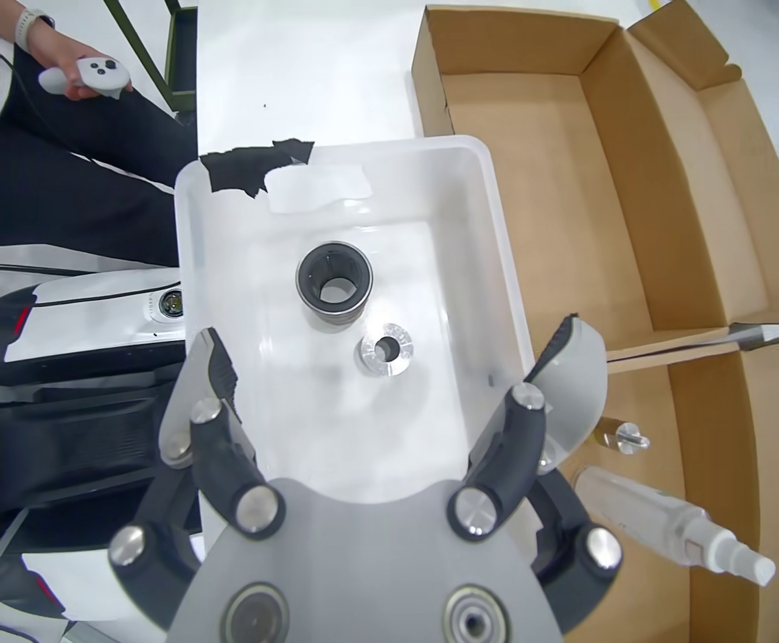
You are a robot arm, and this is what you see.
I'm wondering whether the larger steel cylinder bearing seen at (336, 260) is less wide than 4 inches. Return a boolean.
true
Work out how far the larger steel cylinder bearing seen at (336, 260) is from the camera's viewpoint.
about 8 inches
